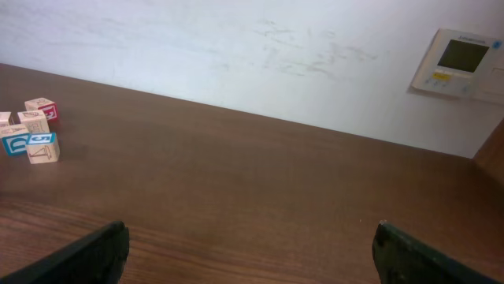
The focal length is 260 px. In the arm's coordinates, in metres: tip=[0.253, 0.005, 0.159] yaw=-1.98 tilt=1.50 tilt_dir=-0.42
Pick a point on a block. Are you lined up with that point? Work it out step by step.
Block: pixel (42, 147)
Spot straight below the gripper: below the image
Gap right in the image ≈ -0.258 m
Gap up in the image ≈ 0.224 m
Image right, in the arm's axes = (cos(yaw), sin(yaw)) = (cos(-1.98), sin(-1.98)) = (-0.398, -0.917)
Image up, in the arm's axes = (-sin(yaw), cos(yaw)) = (0.917, -0.398)
Move = gap right × image right + gap up × image up = -0.258 × (-0.398, -0.917) + 0.224 × (0.917, -0.398) = (0.308, 0.147) m
New position = tip + move = (0.253, 0.005) + (0.308, 0.147) = (0.561, 0.152) m
Length of the move = √(0.308² + 0.147²) = 0.341 m
Lined up (within 0.02 m)? 0.341 ≥ 0.02, so no
